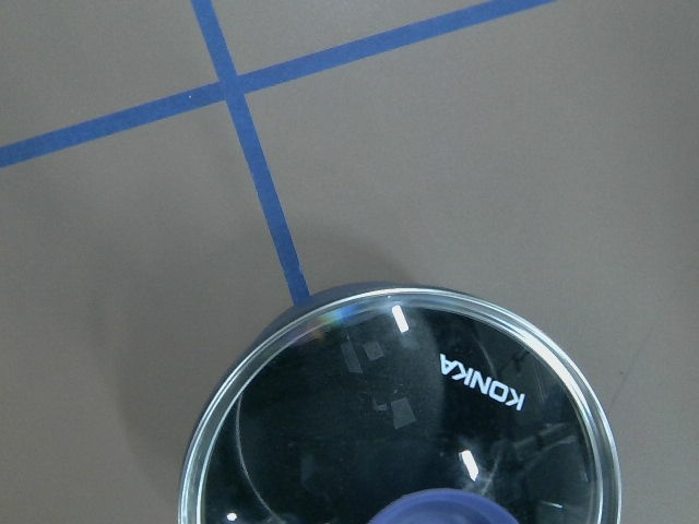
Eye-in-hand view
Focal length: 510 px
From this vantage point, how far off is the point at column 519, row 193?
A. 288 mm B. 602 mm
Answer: A. 288 mm
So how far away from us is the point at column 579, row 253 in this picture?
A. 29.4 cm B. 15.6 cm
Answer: A. 29.4 cm
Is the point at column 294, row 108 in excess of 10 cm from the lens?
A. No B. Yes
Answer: B. Yes
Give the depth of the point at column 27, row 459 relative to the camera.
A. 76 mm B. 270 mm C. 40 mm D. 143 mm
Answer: B. 270 mm
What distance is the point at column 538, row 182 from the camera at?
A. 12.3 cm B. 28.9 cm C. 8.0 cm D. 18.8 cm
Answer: B. 28.9 cm
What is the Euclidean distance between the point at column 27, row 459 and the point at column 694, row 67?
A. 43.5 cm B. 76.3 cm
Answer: A. 43.5 cm
